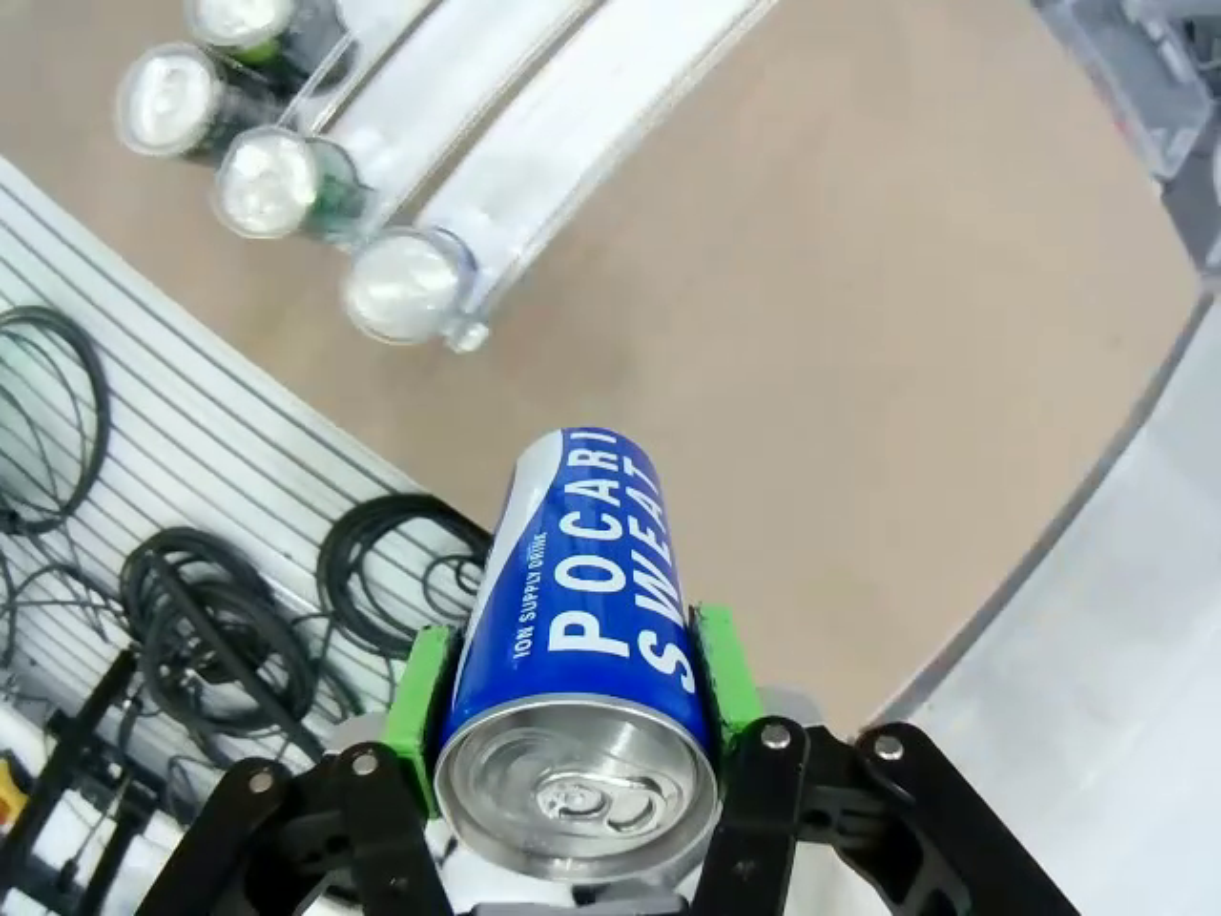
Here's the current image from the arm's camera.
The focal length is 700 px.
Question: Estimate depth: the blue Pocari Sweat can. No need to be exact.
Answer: Roughly 11 cm.

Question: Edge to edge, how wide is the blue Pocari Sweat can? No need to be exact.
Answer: Roughly 4 cm.

